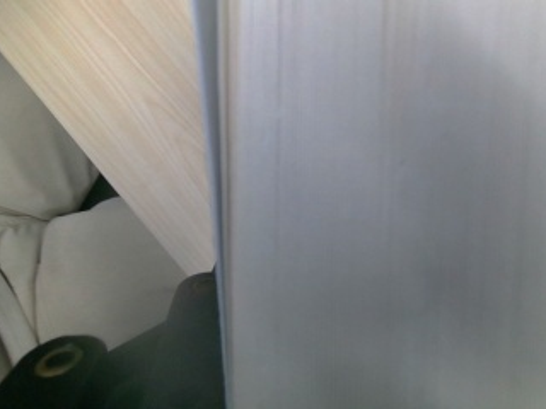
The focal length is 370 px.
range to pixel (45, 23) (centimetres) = 32.5
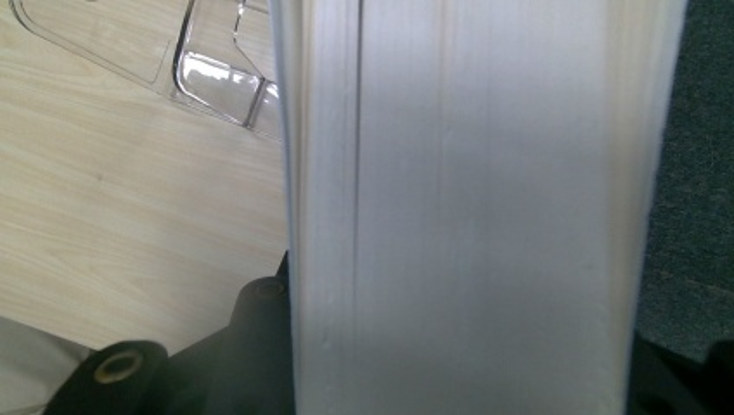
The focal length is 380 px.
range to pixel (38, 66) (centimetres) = 33.8
